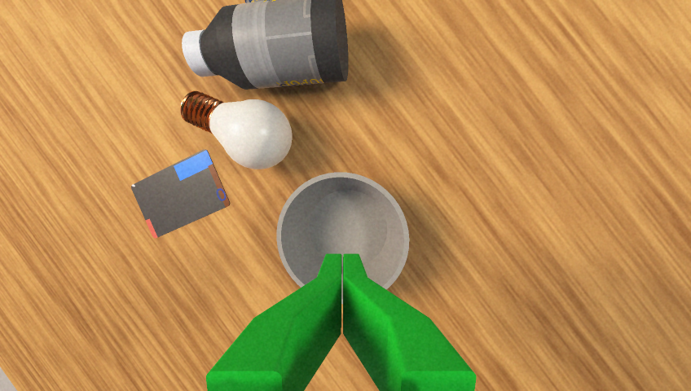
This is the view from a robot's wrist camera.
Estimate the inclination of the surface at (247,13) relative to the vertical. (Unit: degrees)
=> About 68°.
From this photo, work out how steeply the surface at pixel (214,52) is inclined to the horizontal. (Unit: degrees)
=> About 39°.
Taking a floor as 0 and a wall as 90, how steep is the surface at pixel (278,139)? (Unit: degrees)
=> About 61°.
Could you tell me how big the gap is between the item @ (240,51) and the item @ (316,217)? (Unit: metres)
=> About 0.064 meters.
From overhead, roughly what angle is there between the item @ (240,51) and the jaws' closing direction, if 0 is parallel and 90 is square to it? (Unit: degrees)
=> About 2°.
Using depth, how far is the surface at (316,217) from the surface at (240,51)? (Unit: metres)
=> About 0.128 meters.
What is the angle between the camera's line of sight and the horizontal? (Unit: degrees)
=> About 80°.
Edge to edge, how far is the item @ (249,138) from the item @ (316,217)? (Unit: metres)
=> About 0.028 meters.
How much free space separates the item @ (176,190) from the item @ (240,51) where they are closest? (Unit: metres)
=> About 0.060 meters.
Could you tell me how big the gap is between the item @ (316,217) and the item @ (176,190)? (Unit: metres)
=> About 0.069 meters.
